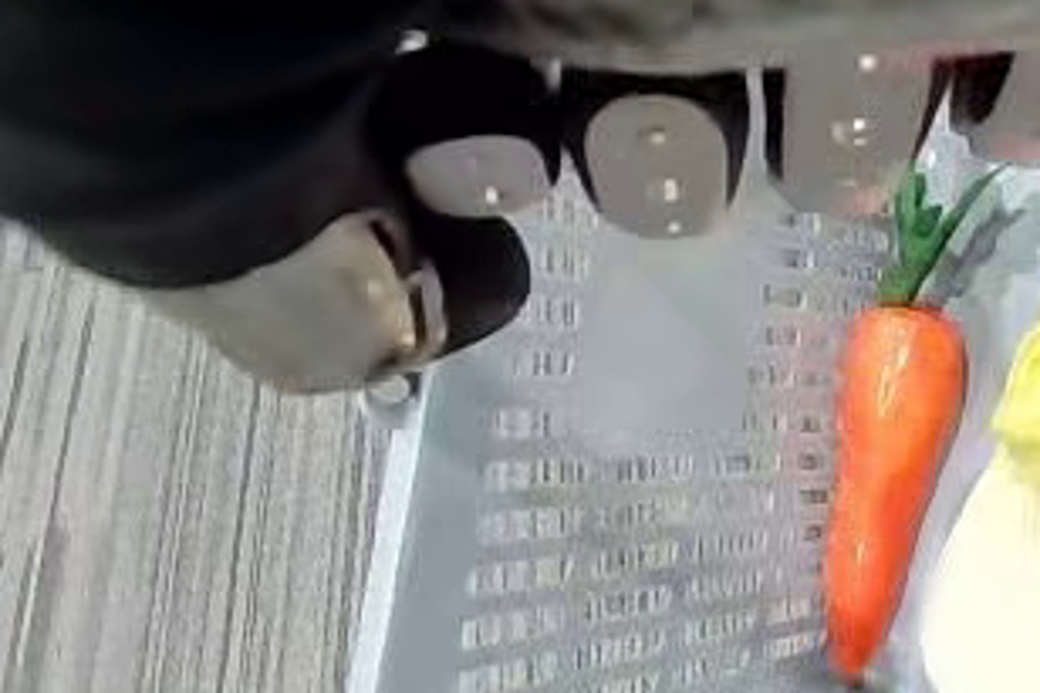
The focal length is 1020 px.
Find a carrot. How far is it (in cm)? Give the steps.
Pixel: (913, 397)
Endpoints: (865, 666), (927, 203)
Size in the image = √((927 − 865)² + (666 − 203)²) = 467 px
Real size ≈ 16.3 cm
Depth = focal length × real size / size in the image = 1020 × 16.3 / 467 = 35.6 cm
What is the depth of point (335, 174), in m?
0.08
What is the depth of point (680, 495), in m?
0.31
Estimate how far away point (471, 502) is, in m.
0.26
